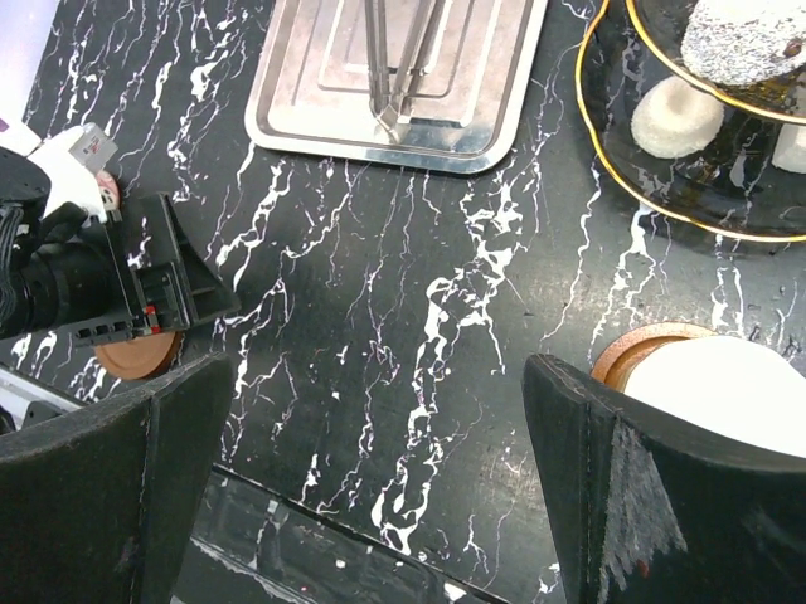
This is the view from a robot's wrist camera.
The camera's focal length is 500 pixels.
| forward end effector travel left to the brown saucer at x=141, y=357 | 18.7 centimetres. |
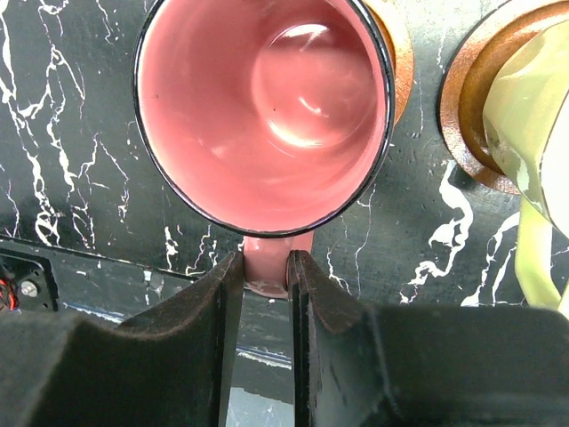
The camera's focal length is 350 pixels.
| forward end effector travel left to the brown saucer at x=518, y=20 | 10.3 centimetres. |
